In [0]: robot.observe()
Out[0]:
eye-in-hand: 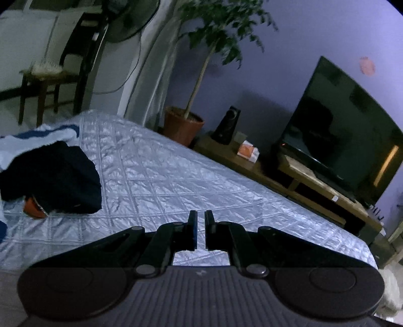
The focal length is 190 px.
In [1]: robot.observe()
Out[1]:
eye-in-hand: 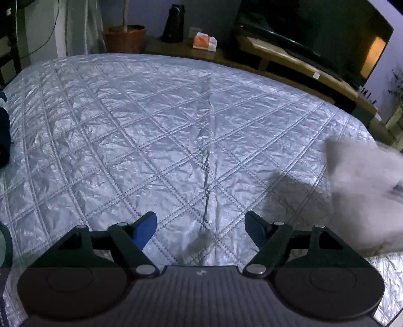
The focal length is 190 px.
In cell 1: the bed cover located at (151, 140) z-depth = 25 centimetres
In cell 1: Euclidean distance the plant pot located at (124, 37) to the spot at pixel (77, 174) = 85 centimetres
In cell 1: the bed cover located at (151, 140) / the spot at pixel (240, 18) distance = 95 centimetres
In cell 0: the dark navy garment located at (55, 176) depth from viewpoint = 18 centimetres
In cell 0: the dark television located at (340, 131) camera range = 93 centimetres
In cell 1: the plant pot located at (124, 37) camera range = 69 centimetres
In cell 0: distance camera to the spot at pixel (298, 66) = 108 centimetres
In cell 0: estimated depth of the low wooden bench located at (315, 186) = 96 centimetres
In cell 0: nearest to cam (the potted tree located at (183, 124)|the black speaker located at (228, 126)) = The potted tree
